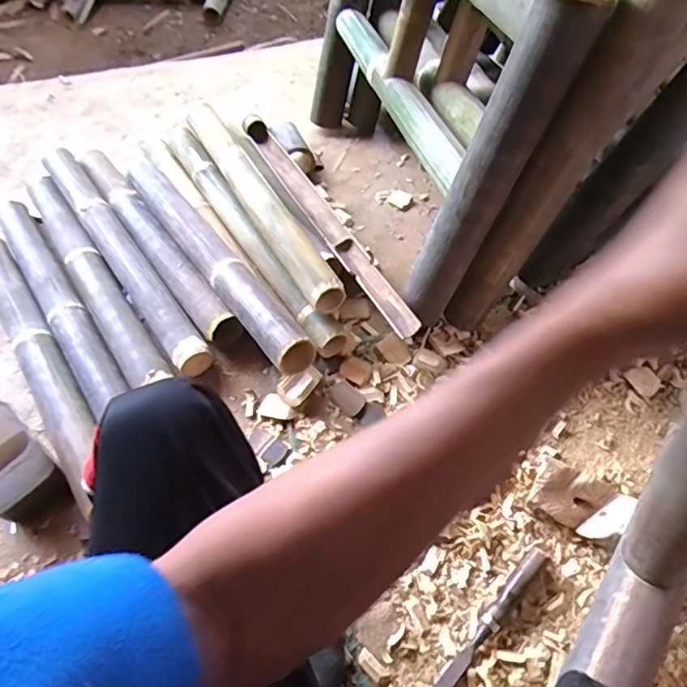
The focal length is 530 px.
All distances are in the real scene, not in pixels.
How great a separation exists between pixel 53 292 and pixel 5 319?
96 mm

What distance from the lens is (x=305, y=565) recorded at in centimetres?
25.0

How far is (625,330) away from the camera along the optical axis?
223 millimetres

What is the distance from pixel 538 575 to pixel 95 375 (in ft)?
2.177

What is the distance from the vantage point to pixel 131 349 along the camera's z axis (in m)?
0.826

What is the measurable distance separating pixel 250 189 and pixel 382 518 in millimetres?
806

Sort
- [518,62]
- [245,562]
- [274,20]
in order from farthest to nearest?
1. [274,20]
2. [518,62]
3. [245,562]

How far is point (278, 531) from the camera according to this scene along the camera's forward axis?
0.255m

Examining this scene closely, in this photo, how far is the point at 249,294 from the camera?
2.571 feet

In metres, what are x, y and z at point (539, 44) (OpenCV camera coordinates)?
(0.202, -0.307, 0.546)

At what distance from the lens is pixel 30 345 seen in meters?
0.824

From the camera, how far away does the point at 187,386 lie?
0.399 metres

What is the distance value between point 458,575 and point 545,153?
51.6 cm

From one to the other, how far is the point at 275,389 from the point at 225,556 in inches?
22.60

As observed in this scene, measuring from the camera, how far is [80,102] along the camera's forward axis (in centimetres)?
133.4

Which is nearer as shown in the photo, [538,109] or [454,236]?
[538,109]

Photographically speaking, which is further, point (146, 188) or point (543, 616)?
point (146, 188)

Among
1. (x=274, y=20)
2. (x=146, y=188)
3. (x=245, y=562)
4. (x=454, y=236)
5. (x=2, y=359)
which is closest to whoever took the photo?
(x=245, y=562)

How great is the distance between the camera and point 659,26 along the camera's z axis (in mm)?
508

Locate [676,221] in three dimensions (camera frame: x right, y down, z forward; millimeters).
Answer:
(144, -53, 230)

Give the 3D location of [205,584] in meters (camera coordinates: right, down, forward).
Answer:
(-0.065, 0.114, 0.251)

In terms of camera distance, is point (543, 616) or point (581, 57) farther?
point (543, 616)

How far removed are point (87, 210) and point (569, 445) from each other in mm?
921
